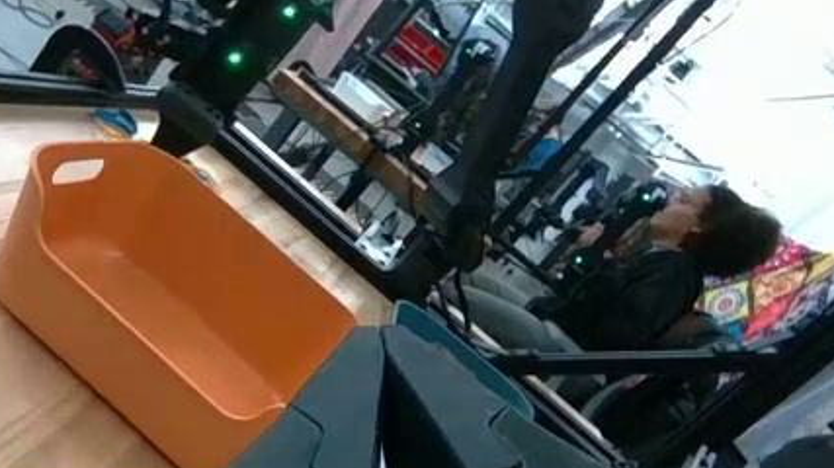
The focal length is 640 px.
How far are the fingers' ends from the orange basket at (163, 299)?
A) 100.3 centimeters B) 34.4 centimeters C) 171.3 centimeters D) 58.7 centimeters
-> B)
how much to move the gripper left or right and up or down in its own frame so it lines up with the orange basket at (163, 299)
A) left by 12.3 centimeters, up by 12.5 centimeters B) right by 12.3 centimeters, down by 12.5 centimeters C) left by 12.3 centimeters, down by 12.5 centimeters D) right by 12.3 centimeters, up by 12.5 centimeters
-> C)
